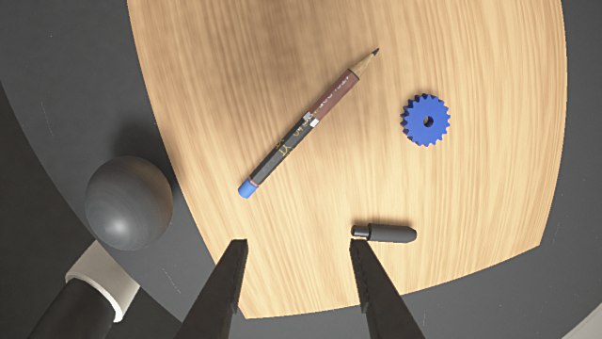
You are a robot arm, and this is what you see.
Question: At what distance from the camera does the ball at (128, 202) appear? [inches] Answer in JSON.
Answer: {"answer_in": 5.3}

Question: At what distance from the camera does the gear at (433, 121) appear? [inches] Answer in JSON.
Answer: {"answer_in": 6.6}

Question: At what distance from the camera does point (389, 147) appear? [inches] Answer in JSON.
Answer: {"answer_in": 7.2}

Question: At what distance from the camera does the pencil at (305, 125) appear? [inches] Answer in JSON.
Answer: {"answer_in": 6.6}

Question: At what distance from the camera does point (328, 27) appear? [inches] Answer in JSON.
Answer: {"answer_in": 6.0}

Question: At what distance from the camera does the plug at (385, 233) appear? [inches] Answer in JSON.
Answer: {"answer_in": 7.7}

